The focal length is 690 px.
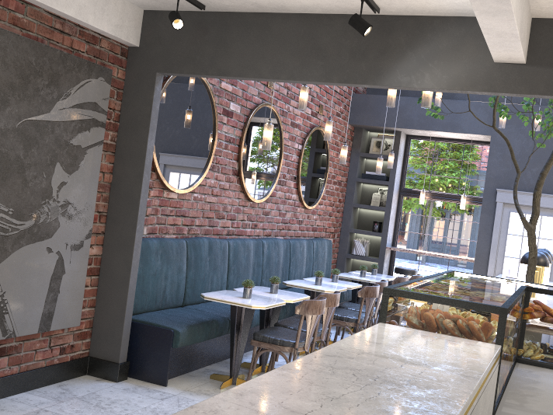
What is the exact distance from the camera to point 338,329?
7665 mm

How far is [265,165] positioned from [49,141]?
3730mm

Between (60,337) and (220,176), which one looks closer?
(60,337)

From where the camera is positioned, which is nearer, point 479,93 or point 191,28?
point 479,93

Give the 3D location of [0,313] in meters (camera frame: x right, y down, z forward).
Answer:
(-1.85, 0.71, 4.67)

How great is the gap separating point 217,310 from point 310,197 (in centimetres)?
360

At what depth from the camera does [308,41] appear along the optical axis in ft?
16.5

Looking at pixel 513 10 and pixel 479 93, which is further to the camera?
pixel 479 93

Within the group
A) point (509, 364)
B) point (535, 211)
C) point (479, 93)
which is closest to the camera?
point (509, 364)

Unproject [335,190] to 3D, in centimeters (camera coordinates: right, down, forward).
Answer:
(95, -28, 1097)

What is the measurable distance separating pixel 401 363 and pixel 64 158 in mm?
3604

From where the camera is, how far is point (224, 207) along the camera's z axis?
24.7 ft

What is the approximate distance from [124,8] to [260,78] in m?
1.22

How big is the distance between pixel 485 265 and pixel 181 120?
5712 mm

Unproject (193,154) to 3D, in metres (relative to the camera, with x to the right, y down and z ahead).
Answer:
(-0.81, -0.52, 6.76)

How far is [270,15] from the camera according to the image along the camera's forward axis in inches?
204

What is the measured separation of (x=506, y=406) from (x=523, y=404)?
0.12 m

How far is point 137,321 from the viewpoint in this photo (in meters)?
5.76

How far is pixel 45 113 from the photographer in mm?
4828

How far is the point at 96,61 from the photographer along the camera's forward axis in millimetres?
5328

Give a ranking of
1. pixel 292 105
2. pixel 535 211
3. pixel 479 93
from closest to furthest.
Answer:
pixel 479 93 < pixel 535 211 < pixel 292 105

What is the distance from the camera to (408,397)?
1740mm

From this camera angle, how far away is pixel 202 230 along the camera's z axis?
23.5 feet
